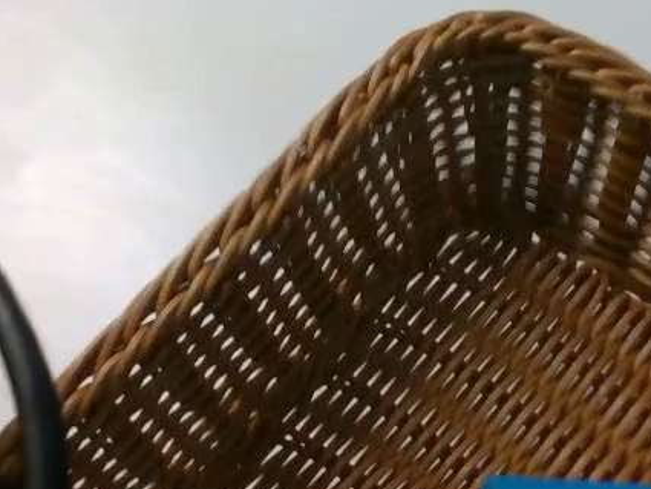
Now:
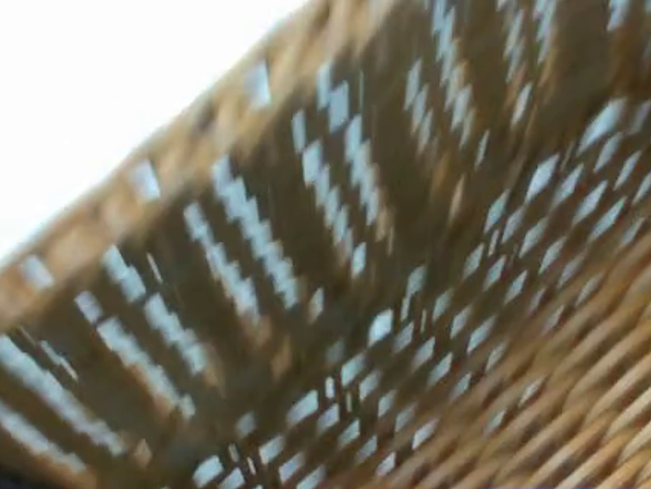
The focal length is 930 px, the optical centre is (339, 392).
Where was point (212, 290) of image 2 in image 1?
[197, 375]
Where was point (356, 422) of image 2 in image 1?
[310, 457]
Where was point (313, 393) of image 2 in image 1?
[278, 441]
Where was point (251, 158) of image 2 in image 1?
[211, 291]
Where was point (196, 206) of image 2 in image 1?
[180, 320]
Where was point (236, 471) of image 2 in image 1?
out of view
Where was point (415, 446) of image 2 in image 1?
[353, 465]
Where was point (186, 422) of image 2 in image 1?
[190, 472]
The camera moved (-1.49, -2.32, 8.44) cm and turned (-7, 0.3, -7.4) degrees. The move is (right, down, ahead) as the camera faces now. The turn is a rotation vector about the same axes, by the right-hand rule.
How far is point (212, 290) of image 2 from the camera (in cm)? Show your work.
Match in image 1: (197, 375)
Lens distortion: small
Corrected for the turn = (197, 375) rotated by (7, -0.3, 7.4) degrees = (201, 242)
Parallax in y = 242 − 290 = -48 px
Pixels from centre = 242 − 392 = -150 px
Depth = (focal length × move down − pixels from centre × move ahead) ÷ parallax = (930 × (-2.32) − (-150) × 8.44) ÷ (-48) = (-2157.6 − (-1266)) ÷ (-48) = -891.6 ÷ (-48) = 18.6 cm
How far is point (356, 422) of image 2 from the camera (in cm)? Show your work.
Match in image 1: (310, 457)
Lens distortion: small
Corrected for the turn = (310, 457) rotated by (7, -0.3, 7.4) degrees = (304, 339)
Parallax in y = 339 − 422 = -83 px
Pixels from centre = 339 − 392 = -53 px
Depth = (focal length × move down − pixels from centre × move ahead) ÷ parallax = (930 × (-2.32) − (-53) × 8.44) ÷ (-83) = (-2157.6 − (-447.32)) ÷ (-83) = -1710.28 ÷ (-83) = 20.6 cm
